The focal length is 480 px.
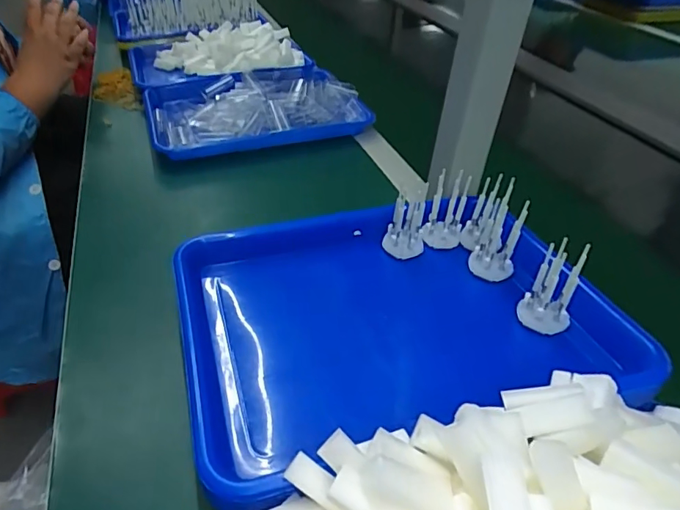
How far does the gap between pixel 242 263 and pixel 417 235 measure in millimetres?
171

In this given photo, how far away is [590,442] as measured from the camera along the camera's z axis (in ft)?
0.938

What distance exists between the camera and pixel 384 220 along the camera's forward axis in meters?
0.487

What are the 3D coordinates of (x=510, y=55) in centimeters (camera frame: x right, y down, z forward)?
(15.5, -18.3, 45.9)

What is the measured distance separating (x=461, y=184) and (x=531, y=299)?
126 millimetres

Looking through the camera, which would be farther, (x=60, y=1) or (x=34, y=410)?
(x=34, y=410)

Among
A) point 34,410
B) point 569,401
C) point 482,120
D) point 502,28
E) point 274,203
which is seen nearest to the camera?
point 569,401

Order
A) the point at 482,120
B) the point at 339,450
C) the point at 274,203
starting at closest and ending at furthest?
the point at 339,450
the point at 482,120
the point at 274,203

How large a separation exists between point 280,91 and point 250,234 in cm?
45.4

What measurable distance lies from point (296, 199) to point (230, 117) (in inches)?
7.30

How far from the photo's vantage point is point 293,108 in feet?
2.556

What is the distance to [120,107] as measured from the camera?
82.6 centimetres

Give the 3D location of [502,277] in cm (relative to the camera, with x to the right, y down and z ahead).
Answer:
(14.7, 2.0, 45.8)

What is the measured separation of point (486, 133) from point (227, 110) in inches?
17.01

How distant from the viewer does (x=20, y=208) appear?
2.604ft

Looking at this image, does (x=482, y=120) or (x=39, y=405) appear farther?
(x=39, y=405)

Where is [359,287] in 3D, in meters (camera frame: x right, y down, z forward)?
(0.019, 0.033, 0.493)

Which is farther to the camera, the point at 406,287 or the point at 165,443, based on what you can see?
the point at 165,443

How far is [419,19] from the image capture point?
6.643 ft

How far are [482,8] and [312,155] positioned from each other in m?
0.332

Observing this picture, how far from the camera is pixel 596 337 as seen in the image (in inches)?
16.14

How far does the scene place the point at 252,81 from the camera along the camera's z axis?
83.3 centimetres

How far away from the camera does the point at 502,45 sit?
0.447 meters
